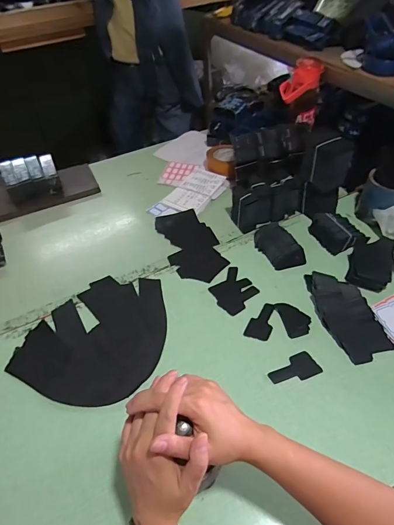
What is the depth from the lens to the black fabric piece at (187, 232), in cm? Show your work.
Opposite edges: (155, 230), (212, 230)
Physical span across the line of sight: about 14.0 cm
Apparent span = 212 - 155 = 57 px
Focal length: about 340 px
Depth = focal length * physical span / apparent span = 340 * 14.0 / 57 = 83.5 cm
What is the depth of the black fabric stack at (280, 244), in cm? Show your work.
Opposite edges: (260, 227), (296, 267)
Physical span across the line of sight: about 12.3 cm
Apparent span = sqrt((296 - 260)^2 + (267 - 227)^2) = 54 px
Depth = focal length * physical span / apparent span = 340 * 12.3 / 54 = 77.4 cm
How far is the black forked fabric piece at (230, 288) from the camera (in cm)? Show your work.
Opposite edges: (247, 278), (219, 306)
Physical span across the line of sight: about 8.3 cm
Apparent span = sqrt((247 - 219)^2 + (306 - 278)^2) = 40 px
Depth = focal length * physical span / apparent span = 340 * 8.3 / 40 = 70.6 cm
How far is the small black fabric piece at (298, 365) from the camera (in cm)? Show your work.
Opposite edges: (270, 380), (315, 360)
Physical span across the line of sight: about 8.4 cm
Apparent span = sqrt((315 - 270)^2 + (380 - 360)^2) = 49 px
Depth = focal length * physical span / apparent span = 340 * 8.4 / 49 = 58.3 cm
